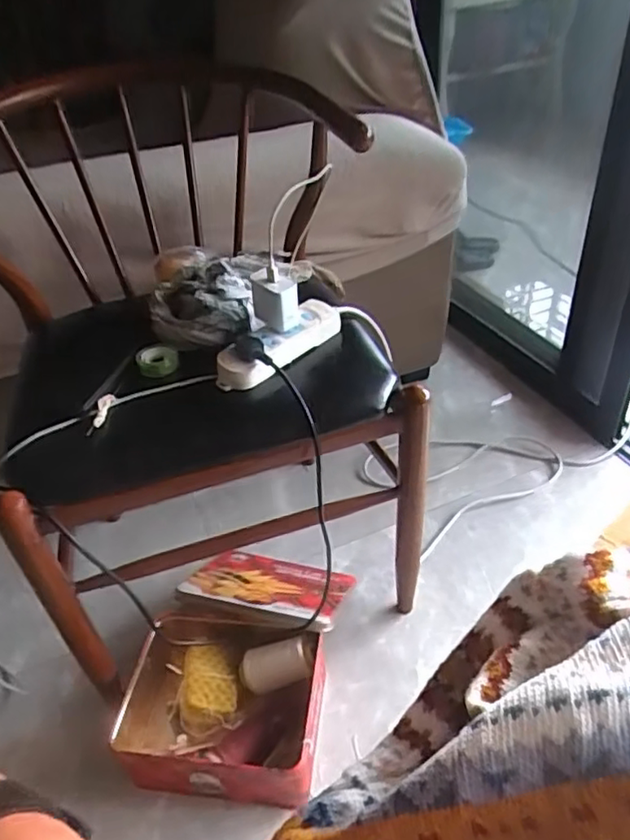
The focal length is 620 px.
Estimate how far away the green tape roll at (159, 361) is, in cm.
73.4
